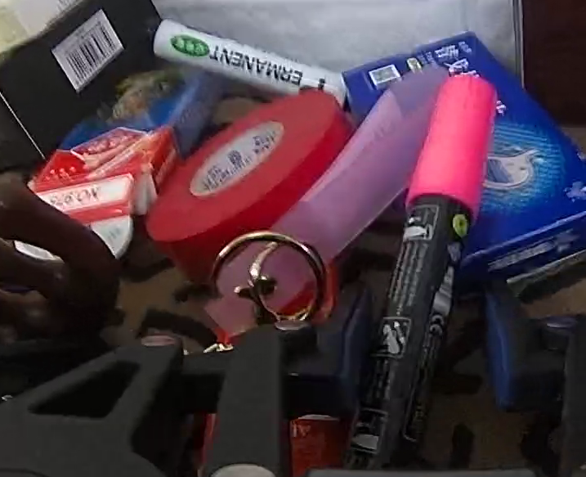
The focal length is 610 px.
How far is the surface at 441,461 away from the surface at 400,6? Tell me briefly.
The surface at 400,6 lies at a distance from the surface at 441,461 of about 169 mm.

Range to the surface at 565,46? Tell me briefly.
The distance between the lens and the surface at 565,46 is 187 mm.

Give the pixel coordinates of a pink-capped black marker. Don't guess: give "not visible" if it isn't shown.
429,254

